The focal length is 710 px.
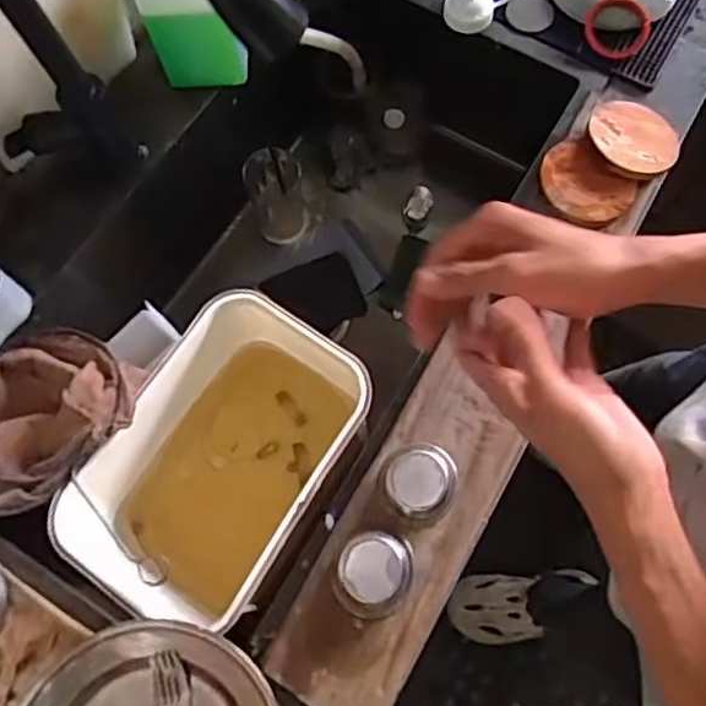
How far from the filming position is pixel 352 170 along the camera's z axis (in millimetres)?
979

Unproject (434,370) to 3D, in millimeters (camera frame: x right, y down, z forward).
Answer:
(78, 12, 667)

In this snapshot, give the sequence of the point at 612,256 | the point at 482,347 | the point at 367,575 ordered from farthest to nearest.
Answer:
1. the point at 367,575
2. the point at 482,347
3. the point at 612,256

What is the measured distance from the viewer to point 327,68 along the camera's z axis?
91.8 centimetres

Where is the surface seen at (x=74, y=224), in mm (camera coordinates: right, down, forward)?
(-299, -144, 775)

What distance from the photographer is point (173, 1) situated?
0.66 meters

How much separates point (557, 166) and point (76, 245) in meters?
0.53

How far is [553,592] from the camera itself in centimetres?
153.0

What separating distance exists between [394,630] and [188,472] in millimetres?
327

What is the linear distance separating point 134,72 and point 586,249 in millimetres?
578

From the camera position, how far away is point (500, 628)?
4.819 ft

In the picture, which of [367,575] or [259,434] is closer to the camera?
[367,575]

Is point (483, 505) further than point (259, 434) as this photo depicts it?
No

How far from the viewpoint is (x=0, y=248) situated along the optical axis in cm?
75.5

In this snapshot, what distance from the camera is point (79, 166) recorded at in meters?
0.74

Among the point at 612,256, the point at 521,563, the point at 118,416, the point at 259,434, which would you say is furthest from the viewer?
the point at 521,563

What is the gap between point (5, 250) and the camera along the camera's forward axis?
2.487 feet

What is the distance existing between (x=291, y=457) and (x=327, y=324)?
7.04 inches

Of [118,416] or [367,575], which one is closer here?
[367,575]

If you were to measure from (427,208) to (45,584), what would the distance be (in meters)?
0.59

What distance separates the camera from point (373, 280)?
92.9 cm

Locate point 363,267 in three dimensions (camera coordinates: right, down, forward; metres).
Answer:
(0.016, -0.118, 0.931)

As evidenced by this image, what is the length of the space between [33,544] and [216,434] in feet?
0.79
